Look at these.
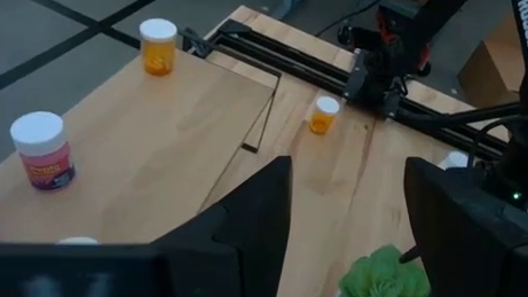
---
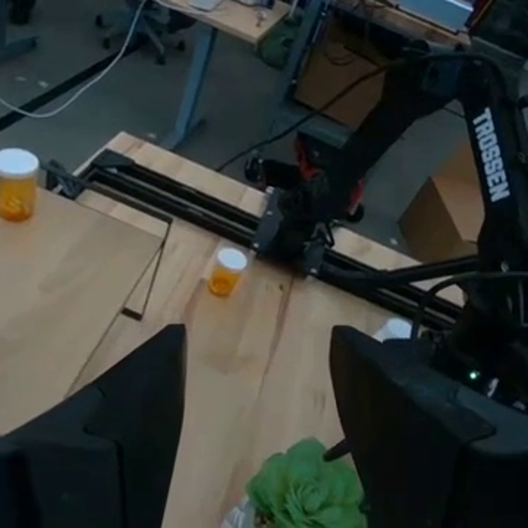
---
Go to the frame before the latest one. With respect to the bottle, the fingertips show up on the right side of the frame.
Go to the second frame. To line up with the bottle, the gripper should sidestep left.
